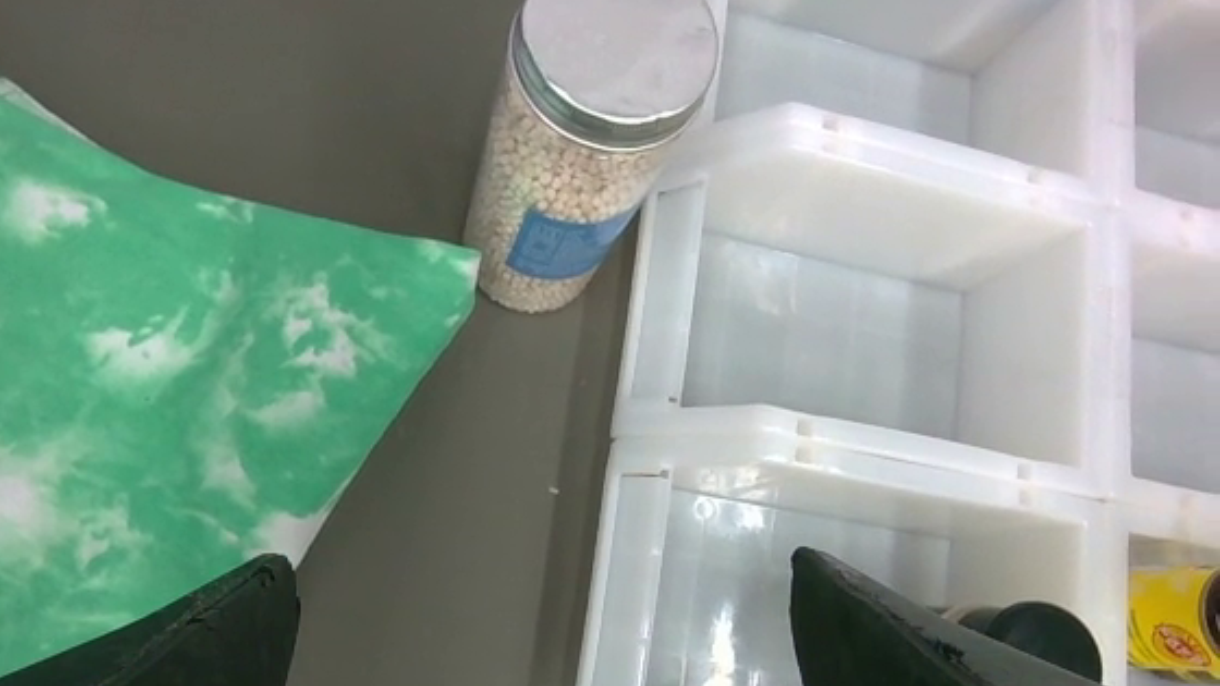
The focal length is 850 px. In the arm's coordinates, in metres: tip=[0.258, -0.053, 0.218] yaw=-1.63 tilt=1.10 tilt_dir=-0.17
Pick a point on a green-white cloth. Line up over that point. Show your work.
Green-white cloth: pixel (114, 380)
Going straight down, the gripper lands at: (441, 617)
Gap right in the picture ≈ -0.124 m
Gap up in the picture ≈ 0.084 m
Picture right, in the arm's axes = (cos(yaw), sin(yaw)) = (cos(-1.63), sin(-1.63)) = (-0.059, -0.998)
Picture up, in the arm's axes = (-sin(yaw), cos(yaw)) = (0.998, -0.059)
Move = gap right × picture right + gap up × picture up = -0.124 × (-0.059, -0.998) + 0.084 × (0.998, -0.059) = (0.091, 0.119) m
Target = tip + move = (0.258, -0.053) + (0.091, 0.119) = (0.349, 0.066) m
Length of the move = √(0.091² + 0.119²) = 0.150 m
Lined up to begin with (within 0.02 m)? 0.150 ≥ 0.02, so no
